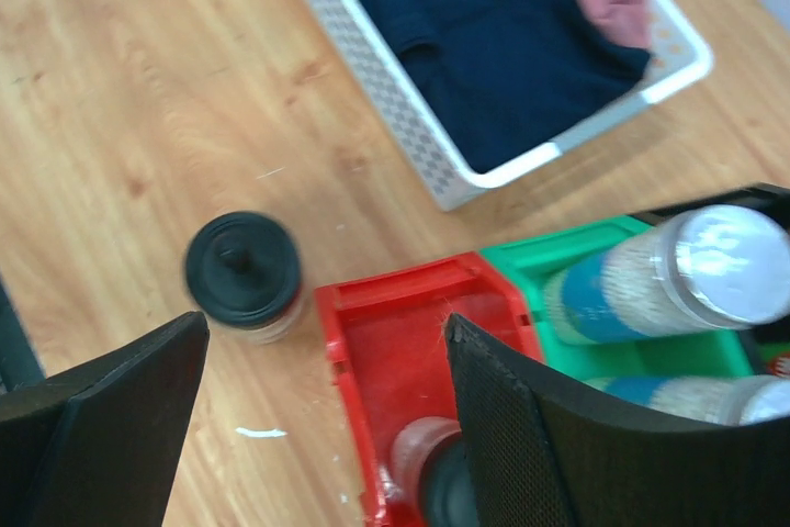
1. The pink cloth @ (613,21) within 800 millimeters of the fingers' ends?
yes
2. Of the navy cloth @ (514,66) and the white basket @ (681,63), which do my fingertips lie closer to? Reply in plain English.
The fingertips lie closer to one of the navy cloth @ (514,66) and the white basket: the navy cloth.
